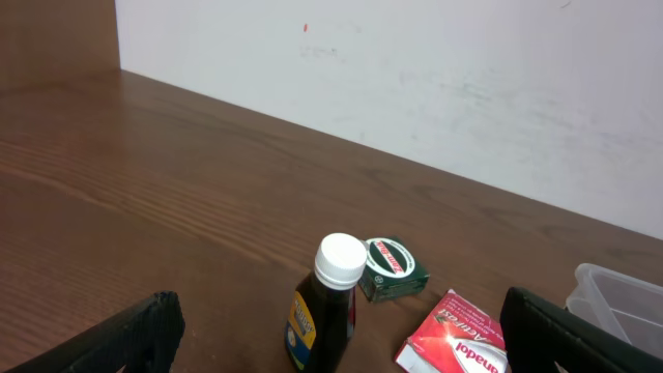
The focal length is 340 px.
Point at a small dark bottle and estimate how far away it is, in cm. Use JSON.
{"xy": [321, 316], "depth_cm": 20.8}
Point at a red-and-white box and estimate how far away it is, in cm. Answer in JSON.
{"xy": [454, 345], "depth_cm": 25.5}
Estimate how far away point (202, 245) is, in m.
0.329
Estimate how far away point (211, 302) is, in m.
0.278
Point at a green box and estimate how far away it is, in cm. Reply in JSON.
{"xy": [395, 278], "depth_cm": 31.4}
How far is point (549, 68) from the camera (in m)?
0.494
